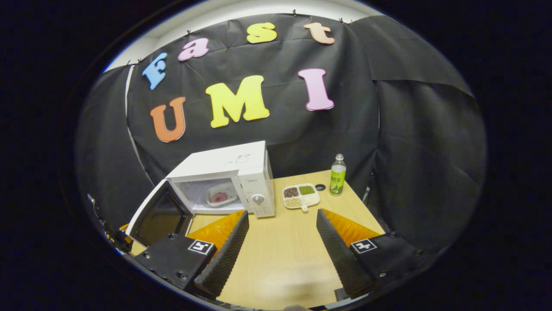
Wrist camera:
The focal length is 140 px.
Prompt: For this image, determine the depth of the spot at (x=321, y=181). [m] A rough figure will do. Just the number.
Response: 0.68

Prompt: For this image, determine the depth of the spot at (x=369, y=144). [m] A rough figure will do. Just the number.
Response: 0.81

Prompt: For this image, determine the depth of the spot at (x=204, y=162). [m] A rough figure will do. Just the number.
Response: 0.51

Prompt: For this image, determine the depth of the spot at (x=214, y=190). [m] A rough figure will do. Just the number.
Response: 0.62

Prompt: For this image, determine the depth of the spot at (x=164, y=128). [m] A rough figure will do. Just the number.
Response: 0.65

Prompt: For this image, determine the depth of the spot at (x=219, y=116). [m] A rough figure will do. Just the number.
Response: 0.72

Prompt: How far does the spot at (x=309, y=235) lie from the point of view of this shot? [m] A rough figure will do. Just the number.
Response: 0.39

